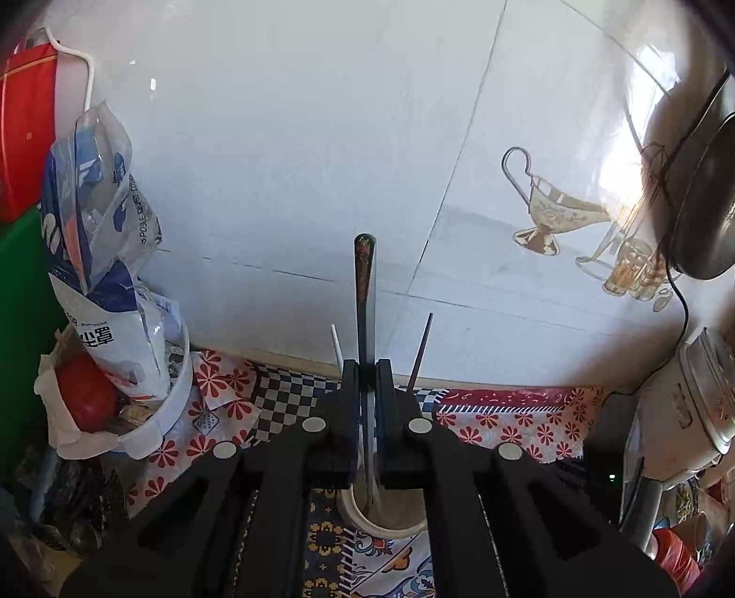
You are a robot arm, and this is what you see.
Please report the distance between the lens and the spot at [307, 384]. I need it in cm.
roughly 35.4 cm
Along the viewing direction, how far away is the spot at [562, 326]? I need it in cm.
roughly 29.1 cm
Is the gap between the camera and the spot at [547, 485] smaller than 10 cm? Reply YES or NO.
YES
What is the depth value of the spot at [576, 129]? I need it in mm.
roughly 149 mm
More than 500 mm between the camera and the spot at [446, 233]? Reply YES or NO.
NO
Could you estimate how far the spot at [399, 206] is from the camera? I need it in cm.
roughly 21.1 cm
